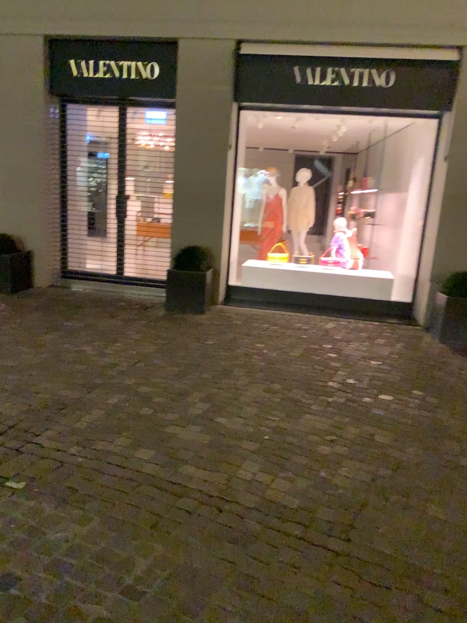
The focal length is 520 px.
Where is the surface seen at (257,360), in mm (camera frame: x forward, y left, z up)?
(4469, -218, -480)

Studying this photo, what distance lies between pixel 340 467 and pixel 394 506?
0.39 metres

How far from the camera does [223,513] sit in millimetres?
2348

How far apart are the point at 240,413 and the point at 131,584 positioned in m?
1.63

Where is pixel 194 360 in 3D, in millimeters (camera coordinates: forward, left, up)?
(4371, 321, -469)

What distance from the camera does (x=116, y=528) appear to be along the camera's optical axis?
2.18m

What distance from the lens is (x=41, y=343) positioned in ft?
15.0

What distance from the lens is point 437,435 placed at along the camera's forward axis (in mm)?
3252

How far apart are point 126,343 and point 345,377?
6.44 feet

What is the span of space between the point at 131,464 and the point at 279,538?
90cm

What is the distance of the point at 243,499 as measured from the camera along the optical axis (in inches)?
97.6

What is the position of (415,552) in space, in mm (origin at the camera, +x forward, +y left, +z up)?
(2174, -771, -1041)

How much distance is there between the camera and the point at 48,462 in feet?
8.80

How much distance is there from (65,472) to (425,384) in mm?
2830

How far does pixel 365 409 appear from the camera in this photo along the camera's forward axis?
11.8 feet

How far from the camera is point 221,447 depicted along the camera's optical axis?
2.96 meters

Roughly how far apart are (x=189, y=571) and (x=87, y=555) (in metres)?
0.40

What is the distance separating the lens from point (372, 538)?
225 cm
